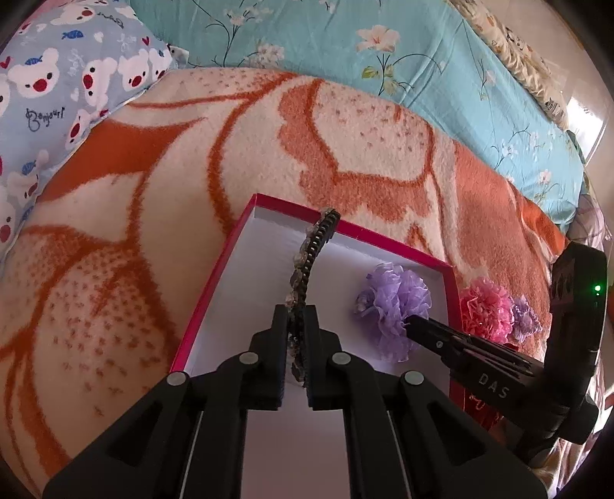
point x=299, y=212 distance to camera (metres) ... 0.200
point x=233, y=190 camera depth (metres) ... 0.223
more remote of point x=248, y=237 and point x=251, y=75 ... point x=251, y=75
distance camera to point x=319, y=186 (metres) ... 0.247
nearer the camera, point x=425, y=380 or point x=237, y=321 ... point x=425, y=380
